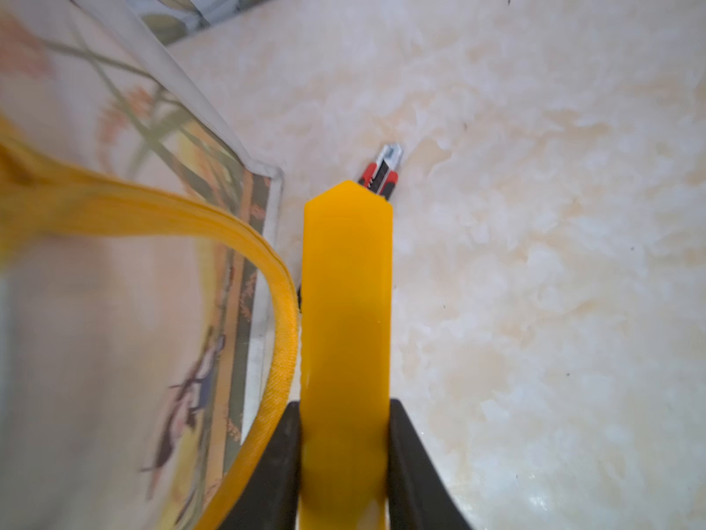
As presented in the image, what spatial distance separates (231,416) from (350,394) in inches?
9.43

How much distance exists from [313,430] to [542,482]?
24.5 centimetres

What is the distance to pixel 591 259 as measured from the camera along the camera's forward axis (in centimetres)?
24.3

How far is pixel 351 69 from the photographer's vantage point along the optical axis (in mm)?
294

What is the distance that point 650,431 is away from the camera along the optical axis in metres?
0.225

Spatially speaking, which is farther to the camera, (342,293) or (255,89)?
(255,89)

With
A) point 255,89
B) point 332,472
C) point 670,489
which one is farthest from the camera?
point 255,89

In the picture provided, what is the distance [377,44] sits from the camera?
292mm

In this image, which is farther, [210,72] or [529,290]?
[210,72]

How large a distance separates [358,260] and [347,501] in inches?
2.18

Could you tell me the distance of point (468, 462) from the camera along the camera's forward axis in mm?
242

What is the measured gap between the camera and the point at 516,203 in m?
0.256

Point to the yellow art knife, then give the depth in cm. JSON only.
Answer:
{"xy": [347, 285], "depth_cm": 7.8}

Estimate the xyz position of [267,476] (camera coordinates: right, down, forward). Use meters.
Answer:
(-0.019, 0.043, 0.066)

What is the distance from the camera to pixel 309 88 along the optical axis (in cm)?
30.0

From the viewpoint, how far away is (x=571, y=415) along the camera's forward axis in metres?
0.234

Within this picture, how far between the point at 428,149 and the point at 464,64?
8.3cm

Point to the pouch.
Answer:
(112, 321)

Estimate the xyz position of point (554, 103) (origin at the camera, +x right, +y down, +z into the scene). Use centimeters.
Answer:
(17.5, -13.1, 25.9)
